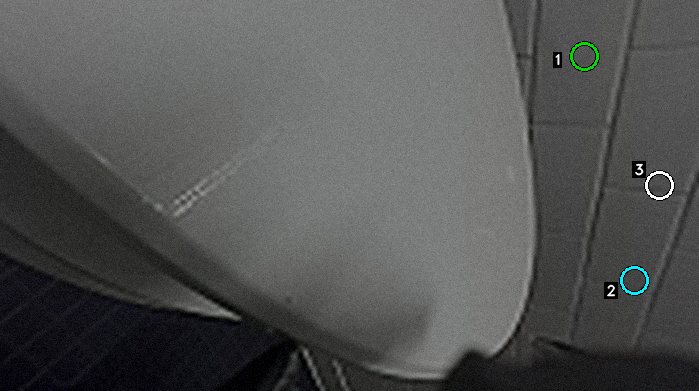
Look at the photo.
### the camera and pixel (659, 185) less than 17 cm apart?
No.

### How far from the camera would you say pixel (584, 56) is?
37.4 cm.

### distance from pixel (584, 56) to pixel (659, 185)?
17.0 cm.

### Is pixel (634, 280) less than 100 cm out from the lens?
Yes.

